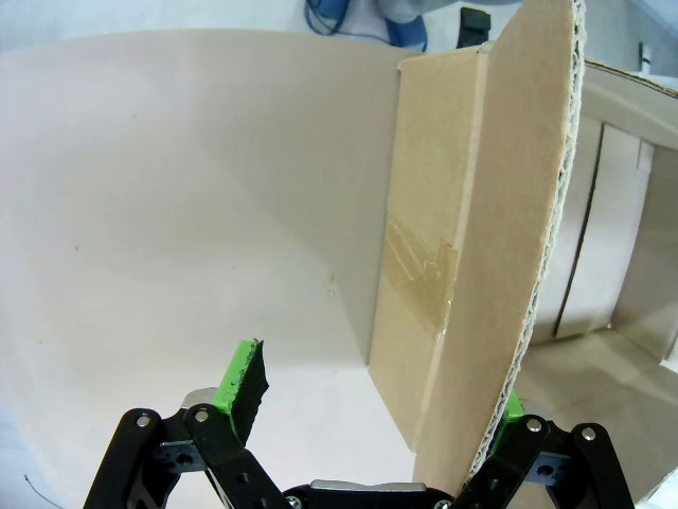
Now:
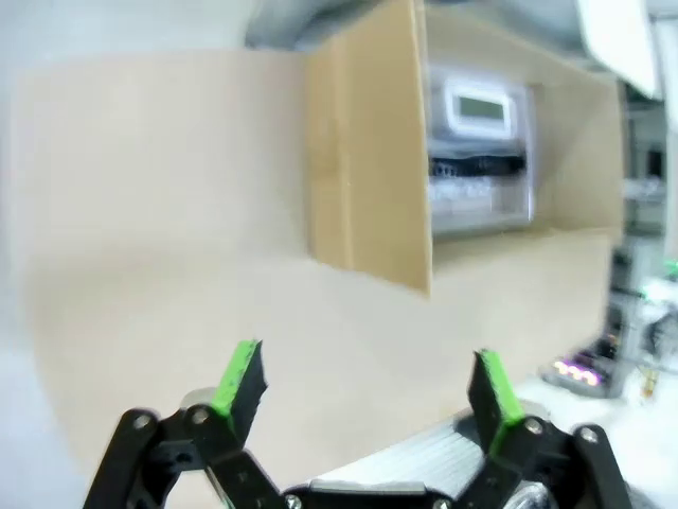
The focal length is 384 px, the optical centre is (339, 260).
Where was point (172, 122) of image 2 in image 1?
[173, 159]
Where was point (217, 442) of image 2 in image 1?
on the gripper
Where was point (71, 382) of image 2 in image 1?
[53, 446]
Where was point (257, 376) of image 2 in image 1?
on the gripper
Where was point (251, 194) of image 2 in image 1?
[293, 282]
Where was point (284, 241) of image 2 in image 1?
[331, 345]
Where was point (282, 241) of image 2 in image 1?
[328, 345]
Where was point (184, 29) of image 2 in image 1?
out of view
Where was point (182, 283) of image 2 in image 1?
[183, 381]
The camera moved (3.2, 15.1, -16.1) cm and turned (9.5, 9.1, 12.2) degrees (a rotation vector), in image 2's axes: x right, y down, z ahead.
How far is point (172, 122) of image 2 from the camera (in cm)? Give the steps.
Match in image 1: (173, 159)
Lens distortion: too large to triangulate
Estimated depth ≈ 37.8 cm
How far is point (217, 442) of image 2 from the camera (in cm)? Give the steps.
Match in image 1: it moves with the camera, so can't triangulate
Estimated depth ≈ 8.6 cm
